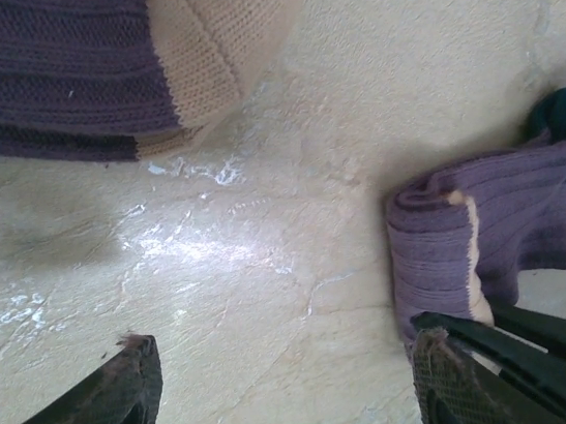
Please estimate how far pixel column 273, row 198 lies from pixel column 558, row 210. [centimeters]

approx 16.4 centimetres

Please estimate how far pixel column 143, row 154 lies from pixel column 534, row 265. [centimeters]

approx 21.4 centimetres

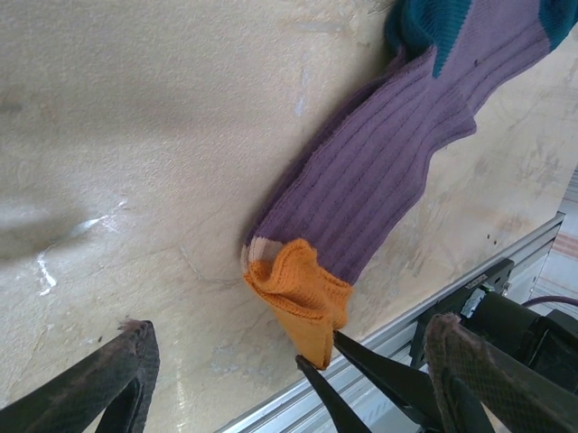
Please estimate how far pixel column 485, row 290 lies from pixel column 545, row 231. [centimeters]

approx 22.9 centimetres

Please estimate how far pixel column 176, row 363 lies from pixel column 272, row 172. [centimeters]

approx 9.9 centimetres

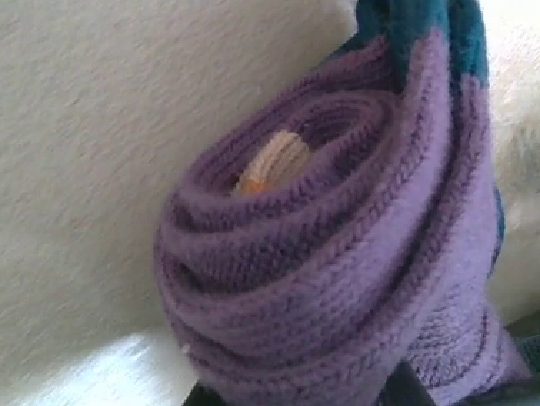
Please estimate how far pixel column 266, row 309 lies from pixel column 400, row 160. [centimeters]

approx 2.3 centimetres

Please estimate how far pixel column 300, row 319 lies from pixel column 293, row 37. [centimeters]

approx 6.0 centimetres

